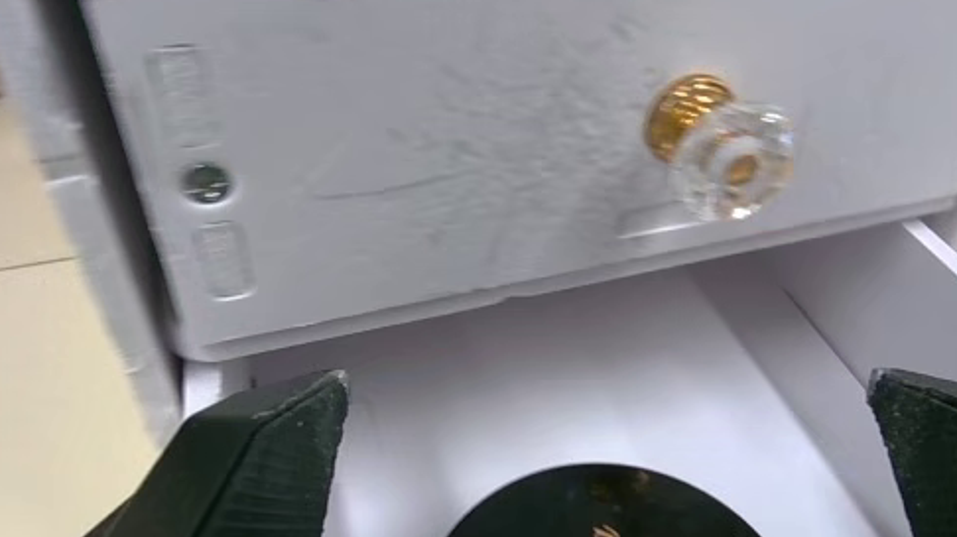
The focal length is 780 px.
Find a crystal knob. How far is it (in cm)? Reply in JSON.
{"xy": [727, 150], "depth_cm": 10.7}
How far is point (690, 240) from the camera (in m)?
0.122
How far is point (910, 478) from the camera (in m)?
0.086
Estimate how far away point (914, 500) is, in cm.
8.5
